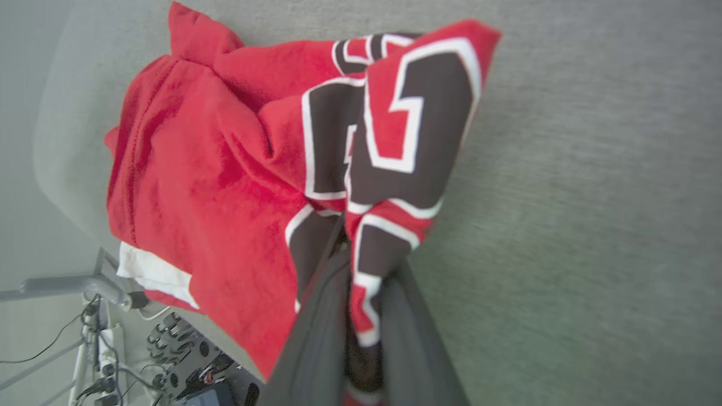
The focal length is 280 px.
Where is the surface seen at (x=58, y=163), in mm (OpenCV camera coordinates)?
(-352, -43, 307)

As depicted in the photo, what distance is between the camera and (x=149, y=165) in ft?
0.53

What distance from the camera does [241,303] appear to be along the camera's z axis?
125mm

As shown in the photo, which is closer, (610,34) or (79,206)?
(610,34)

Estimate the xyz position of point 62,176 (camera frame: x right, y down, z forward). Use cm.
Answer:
(-33.6, -2.7, 29.8)

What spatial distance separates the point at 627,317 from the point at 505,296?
0.04 m

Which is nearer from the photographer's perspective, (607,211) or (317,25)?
(607,211)

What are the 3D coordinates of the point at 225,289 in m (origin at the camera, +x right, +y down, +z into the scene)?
(-0.063, 0.041, 0.128)

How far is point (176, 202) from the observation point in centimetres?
14.3

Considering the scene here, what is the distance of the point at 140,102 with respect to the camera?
16.2 centimetres

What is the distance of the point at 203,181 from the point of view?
13.3 cm

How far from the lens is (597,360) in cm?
9.6

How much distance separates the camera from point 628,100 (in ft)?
0.31

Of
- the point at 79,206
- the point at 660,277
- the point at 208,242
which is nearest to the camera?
the point at 660,277

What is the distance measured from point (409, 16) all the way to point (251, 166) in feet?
0.34

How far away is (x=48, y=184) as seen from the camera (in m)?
0.32

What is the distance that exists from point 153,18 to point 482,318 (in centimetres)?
34.1

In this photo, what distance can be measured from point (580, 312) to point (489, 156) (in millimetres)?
66

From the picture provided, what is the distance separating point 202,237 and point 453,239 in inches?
4.64

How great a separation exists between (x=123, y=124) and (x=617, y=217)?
0.839ft

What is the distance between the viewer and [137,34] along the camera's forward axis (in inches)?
9.71

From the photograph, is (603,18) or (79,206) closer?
(603,18)

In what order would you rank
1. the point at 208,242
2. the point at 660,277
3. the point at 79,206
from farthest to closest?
the point at 79,206 > the point at 208,242 > the point at 660,277
